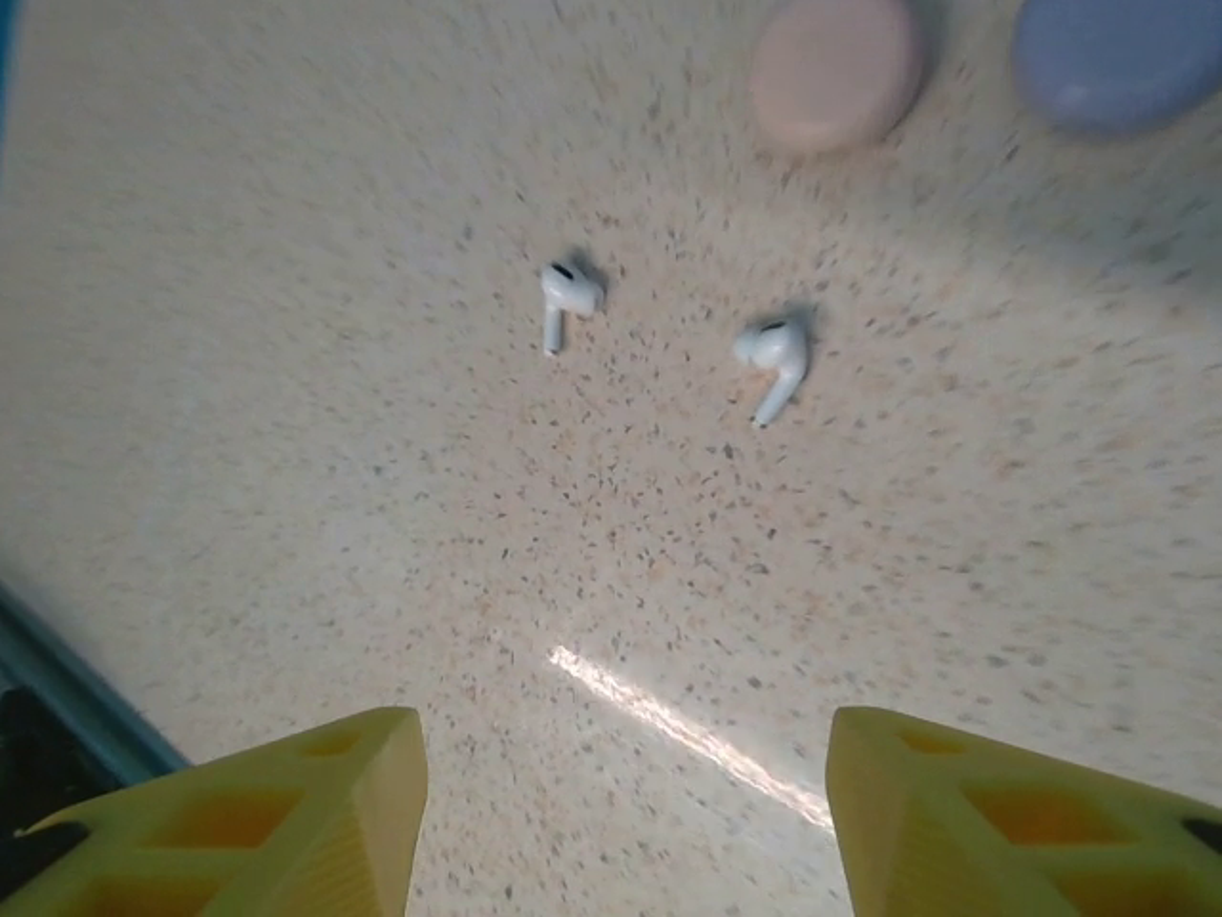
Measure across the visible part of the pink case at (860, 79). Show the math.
Actual size ~ 4.7 cm
Opposite edges: (749, 79), (921, 79)
Apparent size = 921 - 749 = 172 px
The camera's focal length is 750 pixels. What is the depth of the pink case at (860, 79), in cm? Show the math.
Distance from the camera = focal length * actual size / apparent size = 750 * 4.7 / 172 = 20.5 cm
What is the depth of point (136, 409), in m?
0.401
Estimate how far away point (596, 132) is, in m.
0.262
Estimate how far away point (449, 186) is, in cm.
29.4
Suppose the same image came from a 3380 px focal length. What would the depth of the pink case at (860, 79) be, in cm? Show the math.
Distance from the camera = focal length * actual size / apparent size = 3380 * 4.7 / 172 = 92.4 cm
